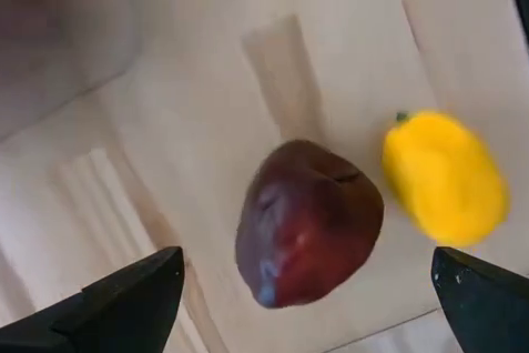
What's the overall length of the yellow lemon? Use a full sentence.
Measured along its longest side, the yellow lemon is about 65 mm.
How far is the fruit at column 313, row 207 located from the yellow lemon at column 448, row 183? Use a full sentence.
A straight line from the fruit at column 313, row 207 to the yellow lemon at column 448, row 183 would be 61 mm long.
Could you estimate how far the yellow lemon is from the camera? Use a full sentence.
The distance from the camera to the yellow lemon is 154 mm.
